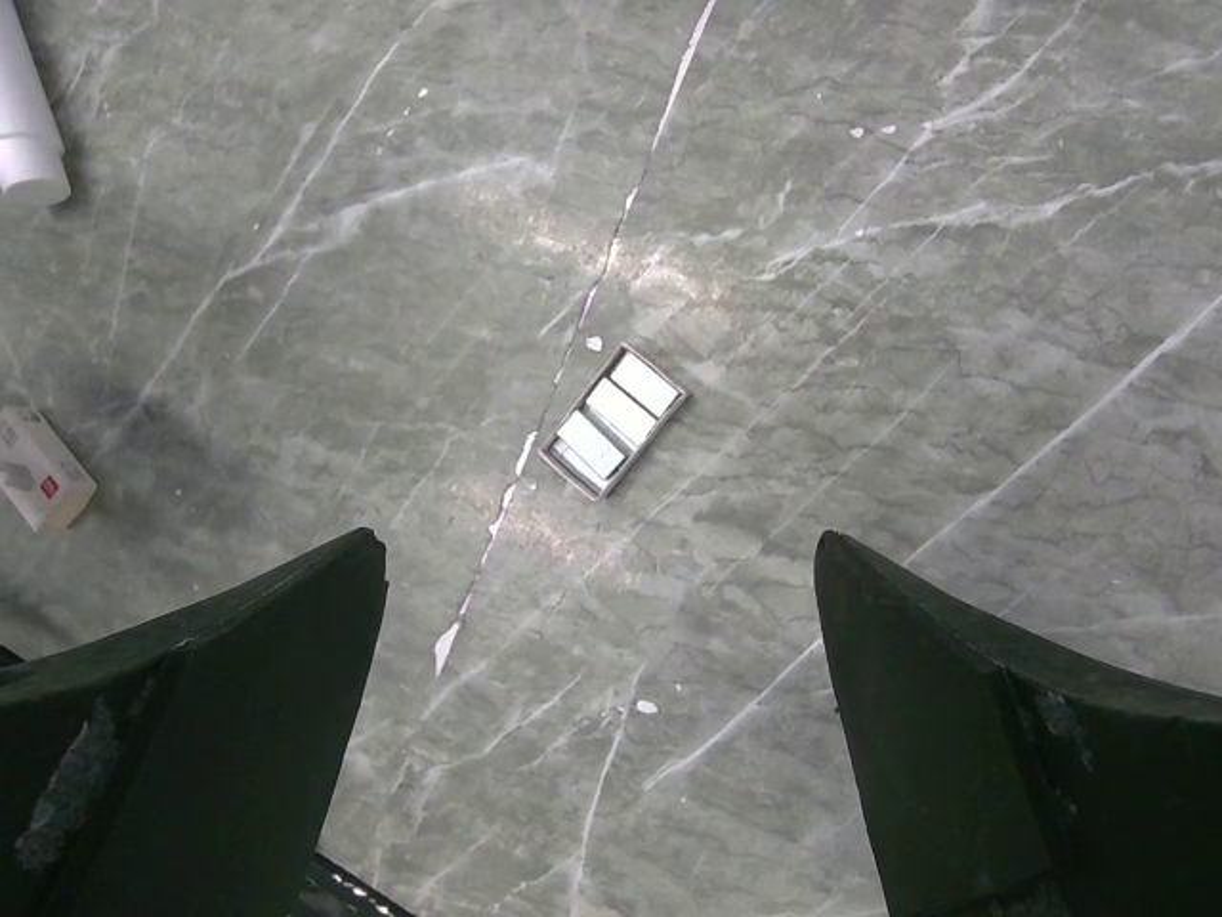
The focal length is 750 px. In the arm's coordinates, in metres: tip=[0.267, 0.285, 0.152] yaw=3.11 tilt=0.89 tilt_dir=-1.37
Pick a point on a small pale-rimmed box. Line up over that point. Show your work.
Small pale-rimmed box: at (621, 411)
Where the gripper would land: (714, 499)
Error right in the image ≈ -0.033 m
Error up in the image ≈ 0.033 m
Image right, in the arm's axes = (cos(yaw), sin(yaw)) = (cos(3.11), sin(3.11)) = (-1.000, 0.032)
Image up, in the arm's axes = (-sin(yaw), cos(yaw)) = (-0.032, -1.000)
Move = error right · image right + error up · image up = -0.033 · (-1.000, 0.032) + 0.033 · (-0.032, -1.000) = (0.032, -0.034) m
Goal = tip + move = (0.267, 0.285) + (0.032, -0.034) = (0.299, 0.251) m
Distance to move = √(0.032² + (-0.034)²) = 0.047 m
Lined up before the move (within 0.02 m)? 0.047 ≥ 0.02, so no
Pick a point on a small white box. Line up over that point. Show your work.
Small white box: at (44, 482)
Where the gripper would land: (714, 499)
Error right in the image ≈ -0.305 m
Error up in the image ≈ 0.002 m
Image right, in the arm's axes = (cos(yaw), sin(yaw)) = (cos(3.11), sin(3.11)) = (-1.000, 0.032)
Image up, in the arm's axes = (-sin(yaw), cos(yaw)) = (-0.032, -1.000)
Move = error right · image right + error up · image up = -0.305 · (-1.000, 0.032) + 0.002 · (-0.032, -1.000) = (0.305, -0.012) m
Goal = tip + move = (0.267, 0.285) + (0.305, -0.012) = (0.572, 0.273) m
Distance to move = √(0.305² + (-0.012)²) = 0.305 m
Lined up before the move (within 0.02 m)? 0.305 ≥ 0.02, so no
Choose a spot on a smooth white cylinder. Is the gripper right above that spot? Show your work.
Smooth white cylinder: at (31, 144)
Where the gripper would land: (714, 499)
Error right in the image ≈ -0.300 m
Error up in the image ≈ 0.153 m
Image right, in the arm's axes = (cos(yaw), sin(yaw)) = (cos(3.11), sin(3.11)) = (-1.000, 0.032)
Image up, in the arm's axes = (-sin(yaw), cos(yaw)) = (-0.032, -1.000)
Move = error right · image right + error up · image up = -0.300 · (-1.000, 0.032) + 0.153 · (-0.032, -1.000) = (0.295, -0.163) m
Goal = tip + move = (0.267, 0.285) + (0.295, -0.163) = (0.562, 0.122) m
Distance to move = √(0.295² + (-0.163)²) = 0.337 m
Lined up (within 0.02 m)? 0.337 ≥ 0.02, so no
